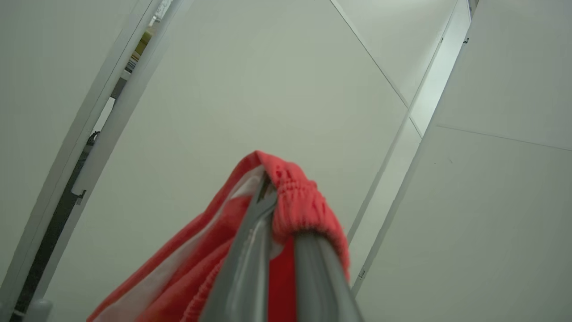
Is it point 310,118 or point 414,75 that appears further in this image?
point 414,75

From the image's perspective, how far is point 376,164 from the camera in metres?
1.140

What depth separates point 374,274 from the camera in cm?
103.1

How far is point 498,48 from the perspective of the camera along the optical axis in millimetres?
879

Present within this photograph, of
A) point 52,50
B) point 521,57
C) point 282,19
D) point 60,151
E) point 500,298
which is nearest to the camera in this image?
point 52,50

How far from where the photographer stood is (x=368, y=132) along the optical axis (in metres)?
1.010

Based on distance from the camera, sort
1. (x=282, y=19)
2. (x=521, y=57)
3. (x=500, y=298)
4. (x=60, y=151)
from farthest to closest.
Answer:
(x=521, y=57)
(x=500, y=298)
(x=282, y=19)
(x=60, y=151)

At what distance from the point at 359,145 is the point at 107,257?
0.953 m

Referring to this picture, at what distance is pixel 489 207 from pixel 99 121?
4.099 ft

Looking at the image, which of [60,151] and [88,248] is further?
[88,248]

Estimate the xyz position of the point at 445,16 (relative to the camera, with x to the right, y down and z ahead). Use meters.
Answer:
(0.804, -0.719, 1.058)

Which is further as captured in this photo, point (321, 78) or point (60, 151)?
point (321, 78)

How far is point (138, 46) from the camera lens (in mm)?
428

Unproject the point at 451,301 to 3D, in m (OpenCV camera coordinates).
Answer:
(0.633, 0.543, 0.800)

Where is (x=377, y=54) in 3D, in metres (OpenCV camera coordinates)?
(0.354, -0.400, 0.830)

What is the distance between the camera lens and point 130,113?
44.8 centimetres

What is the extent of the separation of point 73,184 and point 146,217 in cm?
16.2

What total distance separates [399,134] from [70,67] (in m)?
1.208

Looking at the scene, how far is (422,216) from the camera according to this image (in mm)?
967

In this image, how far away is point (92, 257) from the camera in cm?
47.3

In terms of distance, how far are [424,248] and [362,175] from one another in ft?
1.322

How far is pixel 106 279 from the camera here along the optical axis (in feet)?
1.649

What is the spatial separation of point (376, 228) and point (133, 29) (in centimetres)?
122.4
